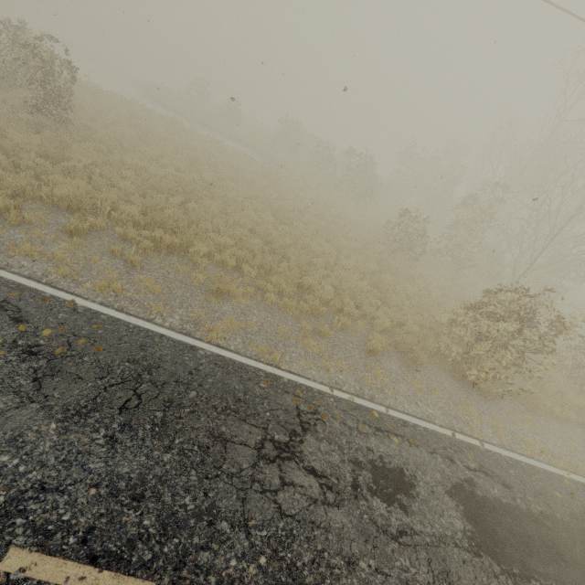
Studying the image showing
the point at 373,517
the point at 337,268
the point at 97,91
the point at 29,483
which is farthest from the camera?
the point at 97,91

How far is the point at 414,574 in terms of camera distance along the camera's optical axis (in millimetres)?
4176

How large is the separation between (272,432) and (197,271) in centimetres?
497

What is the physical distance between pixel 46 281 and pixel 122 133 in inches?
483

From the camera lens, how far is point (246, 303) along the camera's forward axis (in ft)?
26.3

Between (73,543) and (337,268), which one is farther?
(337,268)

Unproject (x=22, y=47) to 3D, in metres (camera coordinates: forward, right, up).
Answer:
(11.10, -10.25, 9.31)

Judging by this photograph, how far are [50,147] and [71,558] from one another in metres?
12.1

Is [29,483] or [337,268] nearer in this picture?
[29,483]

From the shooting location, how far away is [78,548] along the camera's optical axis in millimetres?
3150

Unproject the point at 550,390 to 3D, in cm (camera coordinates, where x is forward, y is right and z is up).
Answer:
(1038, 917, -349)

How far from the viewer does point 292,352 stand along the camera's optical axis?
7234mm

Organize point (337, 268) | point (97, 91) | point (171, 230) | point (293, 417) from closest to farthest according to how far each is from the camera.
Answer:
1. point (293, 417)
2. point (171, 230)
3. point (337, 268)
4. point (97, 91)

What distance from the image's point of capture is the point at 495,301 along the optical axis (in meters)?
8.70

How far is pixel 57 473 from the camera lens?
141 inches

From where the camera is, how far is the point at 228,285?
8.02m

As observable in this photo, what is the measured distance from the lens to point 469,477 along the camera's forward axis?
5.98 m

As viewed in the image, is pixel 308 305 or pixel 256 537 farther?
pixel 308 305

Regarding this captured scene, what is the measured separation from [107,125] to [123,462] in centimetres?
1618

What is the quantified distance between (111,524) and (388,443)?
4.77m

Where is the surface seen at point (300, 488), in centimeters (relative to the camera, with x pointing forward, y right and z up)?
(452, 12, -303)

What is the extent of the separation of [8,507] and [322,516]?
3.83 metres
